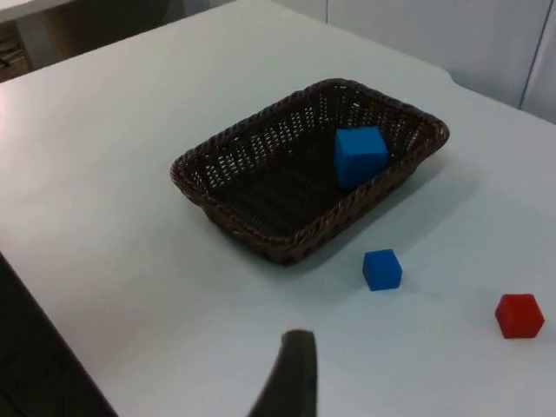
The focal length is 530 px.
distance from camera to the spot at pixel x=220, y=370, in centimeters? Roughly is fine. 46 centimeters
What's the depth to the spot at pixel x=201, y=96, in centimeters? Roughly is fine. 81 centimeters
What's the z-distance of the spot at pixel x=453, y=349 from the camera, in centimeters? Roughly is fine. 47 centimeters
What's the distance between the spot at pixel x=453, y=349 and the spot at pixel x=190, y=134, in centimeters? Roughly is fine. 45 centimeters
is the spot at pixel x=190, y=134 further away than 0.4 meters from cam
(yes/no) Yes
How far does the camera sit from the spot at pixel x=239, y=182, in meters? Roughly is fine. 0.63 meters
